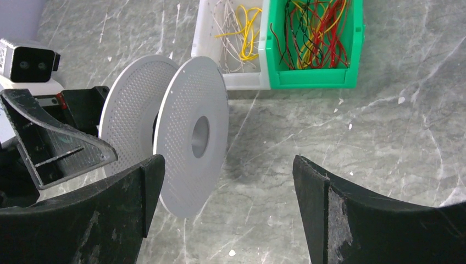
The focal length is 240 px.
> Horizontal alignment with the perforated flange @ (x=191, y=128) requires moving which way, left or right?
left
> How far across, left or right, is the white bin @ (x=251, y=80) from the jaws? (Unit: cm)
2.7 centimeters right
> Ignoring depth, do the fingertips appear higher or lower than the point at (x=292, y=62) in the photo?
lower
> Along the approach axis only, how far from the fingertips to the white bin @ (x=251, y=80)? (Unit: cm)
22.0 centimeters
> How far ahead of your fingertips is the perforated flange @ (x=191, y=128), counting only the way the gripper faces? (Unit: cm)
8.4 centimeters
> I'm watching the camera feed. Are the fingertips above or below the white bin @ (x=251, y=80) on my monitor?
below
